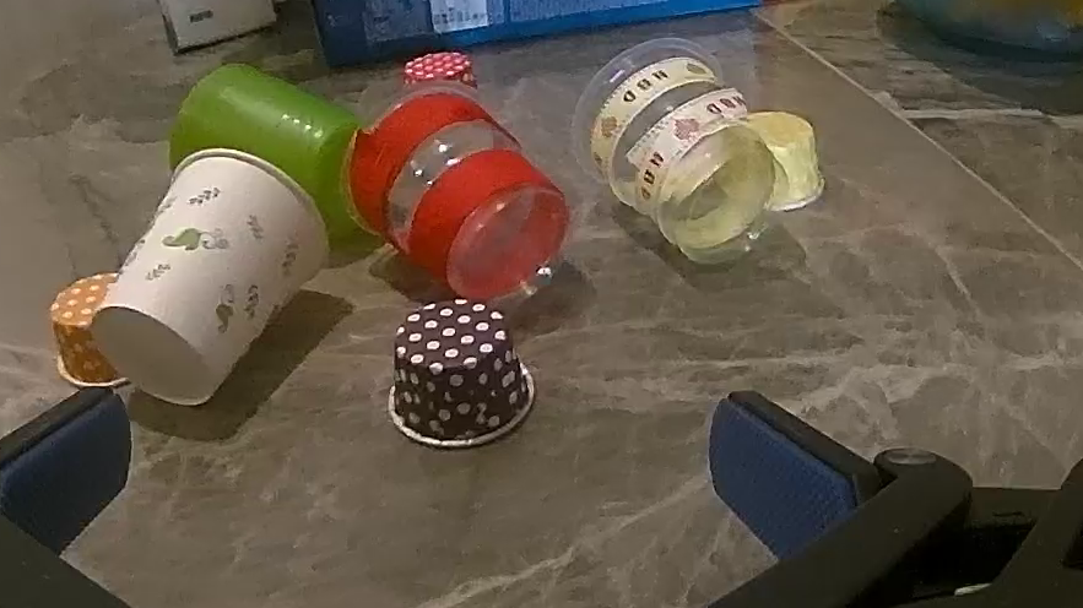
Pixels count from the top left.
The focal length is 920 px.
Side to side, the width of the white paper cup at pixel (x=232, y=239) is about 54mm.
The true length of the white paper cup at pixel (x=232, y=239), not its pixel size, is 95mm.
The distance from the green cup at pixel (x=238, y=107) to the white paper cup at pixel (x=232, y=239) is 97mm.
